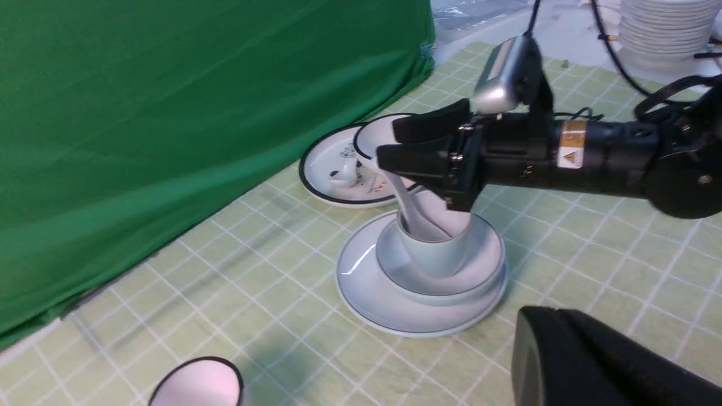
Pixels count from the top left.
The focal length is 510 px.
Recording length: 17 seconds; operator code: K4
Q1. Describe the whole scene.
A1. A black robot arm reaches in from the right over a table covered with a pale checked cloth, its gripper at a white utensil in a light-coloured cup. White dishes with dark rims sit elsewhere on the table, and a green fabric hangs along the left side. Part of a dark gripper shows at the bottom right.

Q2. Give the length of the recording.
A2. The recording is 17 seconds long.

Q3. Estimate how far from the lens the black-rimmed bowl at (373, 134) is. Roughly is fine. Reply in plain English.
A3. The black-rimmed bowl at (373, 134) sits about 682 millimetres away.

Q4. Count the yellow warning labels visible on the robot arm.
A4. One label

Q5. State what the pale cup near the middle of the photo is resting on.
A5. The pale cup is resting on stacked pale round dishes.

